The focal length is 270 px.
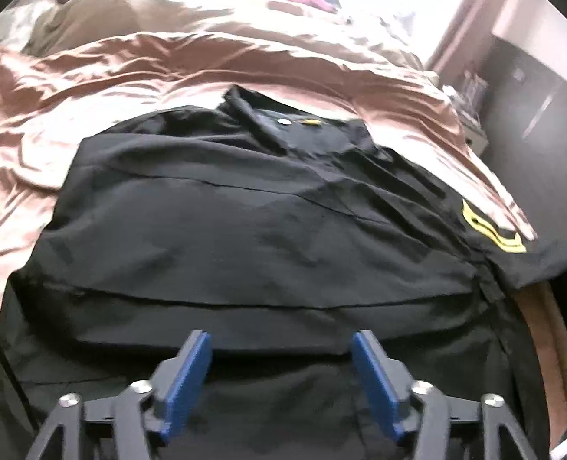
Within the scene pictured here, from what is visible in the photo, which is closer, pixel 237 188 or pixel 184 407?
pixel 184 407

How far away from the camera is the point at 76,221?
172 millimetres

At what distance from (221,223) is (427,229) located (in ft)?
0.757

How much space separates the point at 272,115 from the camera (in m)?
0.380

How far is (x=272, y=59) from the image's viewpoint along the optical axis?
488mm

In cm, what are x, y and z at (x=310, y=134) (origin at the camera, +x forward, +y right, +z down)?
(35.9, 3.8, -13.5)

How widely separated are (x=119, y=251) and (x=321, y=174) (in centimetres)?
21.4

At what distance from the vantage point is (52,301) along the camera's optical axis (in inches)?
4.95

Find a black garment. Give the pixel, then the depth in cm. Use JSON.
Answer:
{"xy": [259, 232], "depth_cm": 21.5}

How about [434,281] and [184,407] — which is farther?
[434,281]

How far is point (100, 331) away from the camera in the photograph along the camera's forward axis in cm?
13.0

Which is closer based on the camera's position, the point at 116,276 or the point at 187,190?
the point at 116,276

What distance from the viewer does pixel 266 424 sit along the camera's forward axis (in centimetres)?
12.7

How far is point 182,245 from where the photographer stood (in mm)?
188

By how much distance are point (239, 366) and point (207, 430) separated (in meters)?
0.046

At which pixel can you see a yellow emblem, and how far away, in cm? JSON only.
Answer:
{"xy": [490, 228], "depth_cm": 36.5}

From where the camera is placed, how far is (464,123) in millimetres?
1057

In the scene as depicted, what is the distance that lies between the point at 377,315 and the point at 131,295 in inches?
7.11

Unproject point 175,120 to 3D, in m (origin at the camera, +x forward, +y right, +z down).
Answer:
(0.295, -0.131, -0.140)
